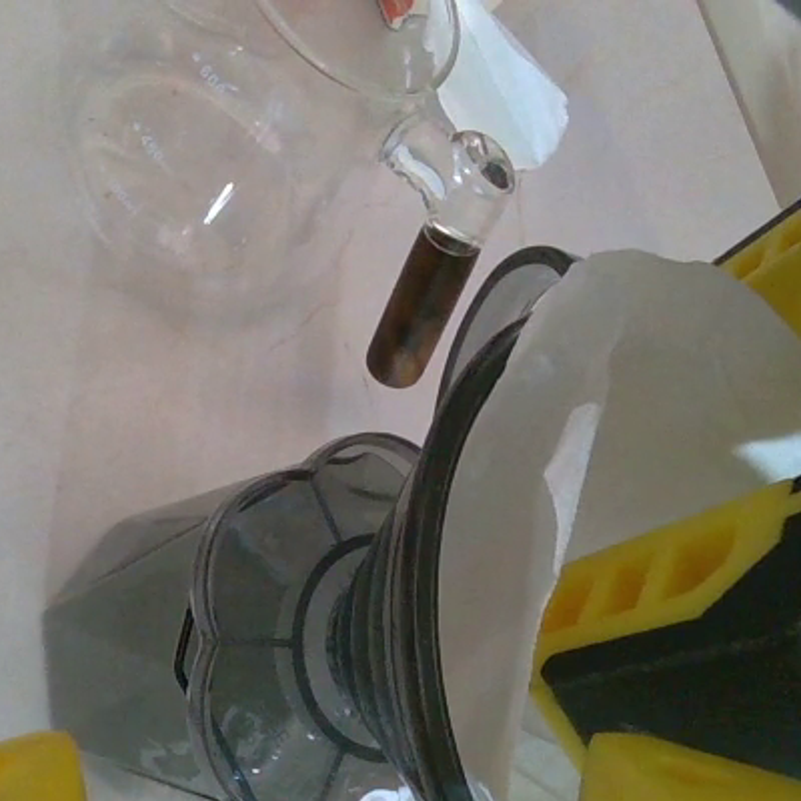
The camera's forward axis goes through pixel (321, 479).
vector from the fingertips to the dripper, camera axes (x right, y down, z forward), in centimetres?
(-1.0, -0.2, 6.9)

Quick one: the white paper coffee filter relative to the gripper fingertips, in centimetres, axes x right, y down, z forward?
(4.6, -4.7, 2.3)

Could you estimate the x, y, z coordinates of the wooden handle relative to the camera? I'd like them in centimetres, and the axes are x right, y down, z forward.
(2.9, -5.3, 26.3)

